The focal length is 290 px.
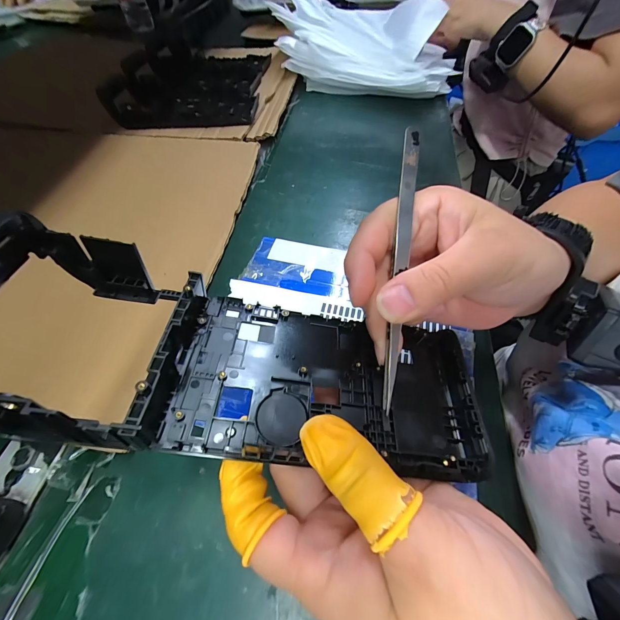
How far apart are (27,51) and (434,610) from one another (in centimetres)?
148.6

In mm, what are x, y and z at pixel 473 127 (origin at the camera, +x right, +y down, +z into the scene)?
(340, -380, 596)

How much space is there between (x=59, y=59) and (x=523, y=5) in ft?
4.12

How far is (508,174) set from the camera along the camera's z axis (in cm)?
60.6

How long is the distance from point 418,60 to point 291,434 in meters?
0.62

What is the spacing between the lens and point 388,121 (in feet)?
1.57

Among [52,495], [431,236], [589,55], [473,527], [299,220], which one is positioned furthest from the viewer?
[589,55]

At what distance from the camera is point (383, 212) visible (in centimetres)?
13.4

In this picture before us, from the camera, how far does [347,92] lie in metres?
0.52

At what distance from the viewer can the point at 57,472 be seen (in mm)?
194

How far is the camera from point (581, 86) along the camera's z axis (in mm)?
377

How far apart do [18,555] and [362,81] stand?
66.3 centimetres

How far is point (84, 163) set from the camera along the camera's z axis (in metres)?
0.45

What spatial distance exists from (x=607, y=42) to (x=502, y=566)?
0.60m

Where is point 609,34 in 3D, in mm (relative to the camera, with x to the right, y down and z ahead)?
(381, -350, 362)

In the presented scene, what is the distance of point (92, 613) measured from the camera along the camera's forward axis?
159 millimetres

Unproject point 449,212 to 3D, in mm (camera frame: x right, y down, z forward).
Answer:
(64, -45, 132)

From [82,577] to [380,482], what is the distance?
0.639 feet

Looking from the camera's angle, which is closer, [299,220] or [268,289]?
[268,289]

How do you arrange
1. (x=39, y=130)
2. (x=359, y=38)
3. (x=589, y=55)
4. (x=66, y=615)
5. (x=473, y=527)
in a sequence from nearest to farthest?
(x=473, y=527) < (x=66, y=615) < (x=589, y=55) < (x=39, y=130) < (x=359, y=38)

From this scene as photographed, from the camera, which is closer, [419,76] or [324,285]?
[324,285]

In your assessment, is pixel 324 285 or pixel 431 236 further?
pixel 324 285

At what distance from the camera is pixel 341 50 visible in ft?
1.55
